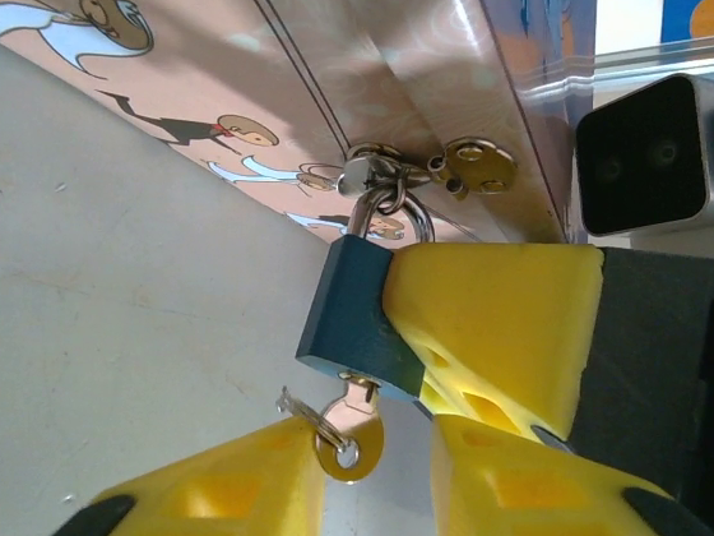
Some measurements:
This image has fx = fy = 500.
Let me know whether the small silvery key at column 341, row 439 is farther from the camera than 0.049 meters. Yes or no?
yes
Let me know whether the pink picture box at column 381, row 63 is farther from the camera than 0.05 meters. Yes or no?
yes
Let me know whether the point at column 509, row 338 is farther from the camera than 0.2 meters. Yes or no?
no
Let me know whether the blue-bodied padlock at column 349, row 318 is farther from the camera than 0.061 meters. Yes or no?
yes
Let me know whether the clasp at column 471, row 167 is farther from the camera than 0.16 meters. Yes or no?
no
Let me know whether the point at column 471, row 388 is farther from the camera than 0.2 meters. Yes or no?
no
